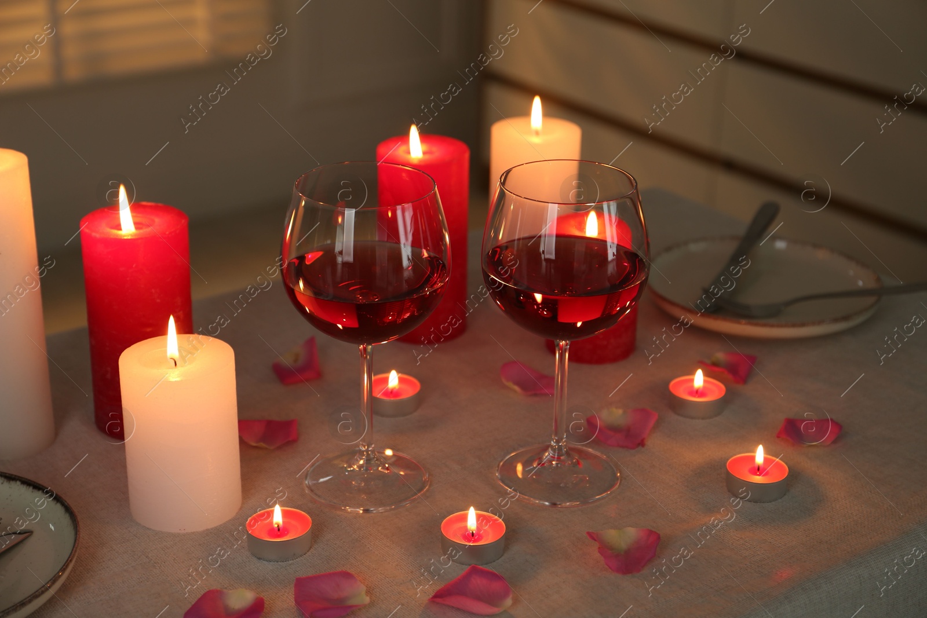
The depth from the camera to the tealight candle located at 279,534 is 88.1 centimetres.
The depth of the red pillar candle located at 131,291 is 96.1 centimetres.
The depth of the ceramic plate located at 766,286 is 118.9 centimetres.
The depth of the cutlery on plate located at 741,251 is 121.3 centimetres.
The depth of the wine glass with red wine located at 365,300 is 88.9 centimetres.
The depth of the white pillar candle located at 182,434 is 88.4 centimetres.
